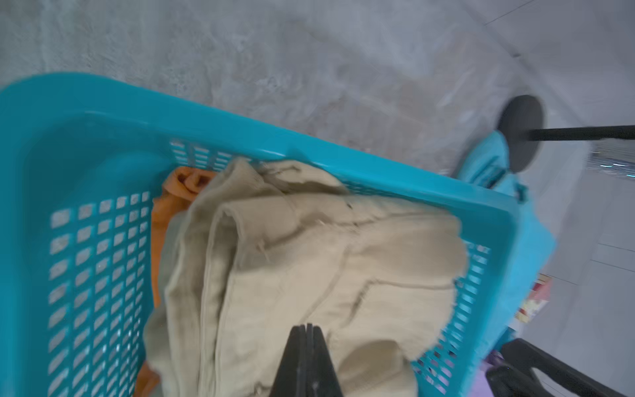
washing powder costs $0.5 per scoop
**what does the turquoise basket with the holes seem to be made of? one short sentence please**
it looks like it's made of plastic.

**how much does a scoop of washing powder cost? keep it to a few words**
$0.5 per scoop

**For the log: distance between the surface at (72, 50) and the orange pants at (158, 220)? A rough figure will do. Write numbers in words.**
Four inches.

**Need to know the nearer one: the surface at (444, 316) or the surface at (200, 52).**
The surface at (200, 52).

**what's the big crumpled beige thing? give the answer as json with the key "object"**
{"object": "cloth"}

**How far does the camera sit from the surface at (470, 36)? A rough figure will do. Write numbers in words.**
Eleven inches.

**Which of these two is further from the camera: the surface at (473, 53), the surface at (72, 50)?**
The surface at (473, 53).

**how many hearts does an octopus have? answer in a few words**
three hearts

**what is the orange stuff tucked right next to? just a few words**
the beige cloth

